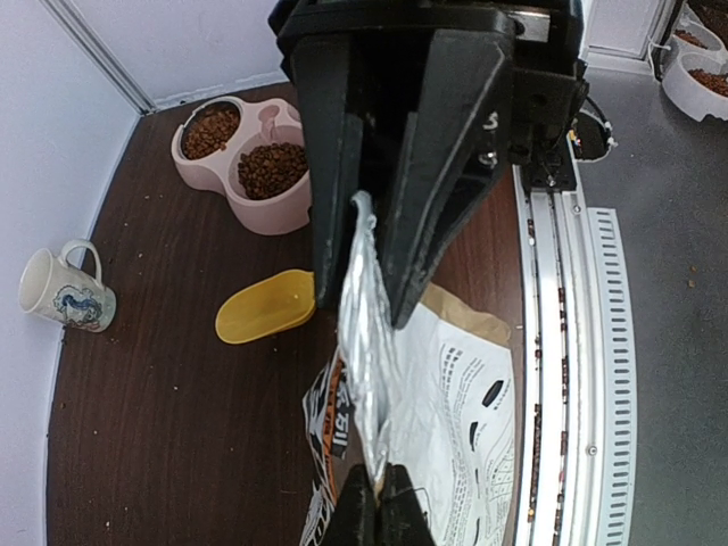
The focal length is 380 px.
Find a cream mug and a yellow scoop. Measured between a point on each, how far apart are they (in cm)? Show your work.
Cream mug: at (59, 292), depth ≈ 38.3 cm
Yellow scoop: at (274, 306), depth ≈ 41.3 cm
Gap in the image plane ≈ 30.1 cm
Depth gap = 41.3 - 38.3 = 3.0 cm
Distance = √(gap in the image plane² + depth gap²) = √(30.1² + 3.0²) = 30.2 cm
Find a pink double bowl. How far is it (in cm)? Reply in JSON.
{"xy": [271, 122], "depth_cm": 50.1}
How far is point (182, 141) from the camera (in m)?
0.521
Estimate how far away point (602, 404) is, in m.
0.337
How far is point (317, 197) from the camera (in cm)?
9.7
